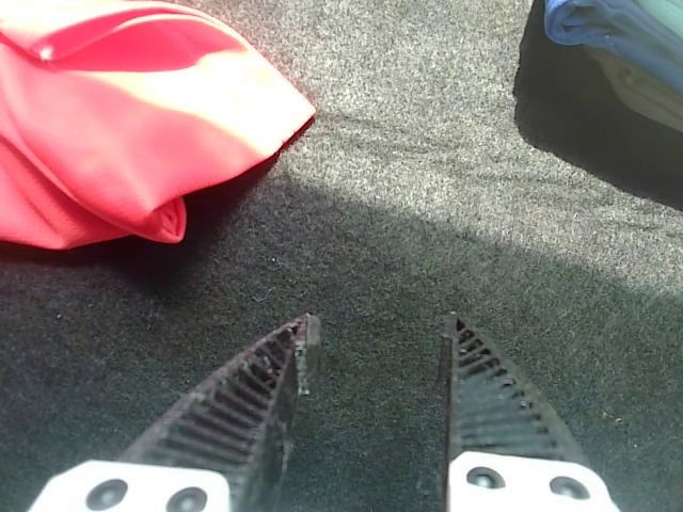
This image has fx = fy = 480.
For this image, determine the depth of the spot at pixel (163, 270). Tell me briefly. The depth is 7.0 inches.
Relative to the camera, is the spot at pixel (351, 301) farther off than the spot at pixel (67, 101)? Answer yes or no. yes
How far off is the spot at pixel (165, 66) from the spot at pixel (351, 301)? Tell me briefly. approx 4.1 inches
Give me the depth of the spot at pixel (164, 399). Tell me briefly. Looks like 6.9 inches.
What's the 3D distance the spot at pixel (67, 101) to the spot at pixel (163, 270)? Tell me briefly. ~2.5 inches
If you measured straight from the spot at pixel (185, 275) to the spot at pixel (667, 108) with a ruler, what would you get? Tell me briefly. Around 7.8 inches.
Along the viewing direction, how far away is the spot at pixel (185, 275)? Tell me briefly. I'd say 7.0 inches.
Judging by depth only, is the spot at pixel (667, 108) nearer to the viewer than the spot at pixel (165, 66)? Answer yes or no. no
